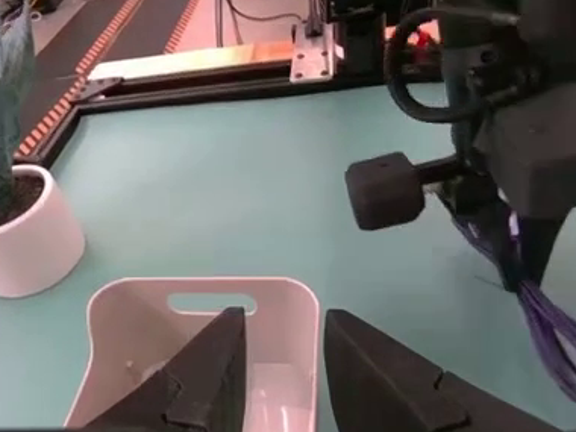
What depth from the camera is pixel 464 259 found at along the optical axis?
16.45 inches

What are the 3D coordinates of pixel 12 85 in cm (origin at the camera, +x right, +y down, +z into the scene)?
(-21.4, -10.2, 36.6)

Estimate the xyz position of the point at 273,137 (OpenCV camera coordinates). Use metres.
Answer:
(-0.019, -0.095, 0.606)

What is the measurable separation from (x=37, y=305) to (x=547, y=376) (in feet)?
1.342

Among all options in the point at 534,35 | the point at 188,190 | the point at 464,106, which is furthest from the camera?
the point at 188,190

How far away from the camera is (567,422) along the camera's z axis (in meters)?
0.301

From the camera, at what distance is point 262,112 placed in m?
0.654

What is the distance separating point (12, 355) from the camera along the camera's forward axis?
37.9 cm

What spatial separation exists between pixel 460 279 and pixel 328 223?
0.425ft

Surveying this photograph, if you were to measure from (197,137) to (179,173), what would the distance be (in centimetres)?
7.6

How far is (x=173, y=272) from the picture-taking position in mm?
444

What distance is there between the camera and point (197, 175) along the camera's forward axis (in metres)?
0.568

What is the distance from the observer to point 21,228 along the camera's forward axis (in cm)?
39.8

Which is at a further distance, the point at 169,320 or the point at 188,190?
the point at 188,190

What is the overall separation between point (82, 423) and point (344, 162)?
37.4cm

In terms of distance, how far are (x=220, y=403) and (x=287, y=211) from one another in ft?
1.413

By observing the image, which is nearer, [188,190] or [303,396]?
[303,396]

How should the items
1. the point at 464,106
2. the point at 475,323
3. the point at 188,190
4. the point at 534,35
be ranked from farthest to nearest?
the point at 188,190
the point at 475,323
the point at 464,106
the point at 534,35

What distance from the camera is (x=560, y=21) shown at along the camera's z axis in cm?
18.1

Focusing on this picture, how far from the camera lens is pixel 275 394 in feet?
1.057

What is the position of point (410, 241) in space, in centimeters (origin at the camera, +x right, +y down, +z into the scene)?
(10.6, 2.3, 44.2)

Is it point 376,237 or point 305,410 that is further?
point 376,237

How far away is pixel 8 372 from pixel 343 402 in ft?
1.222
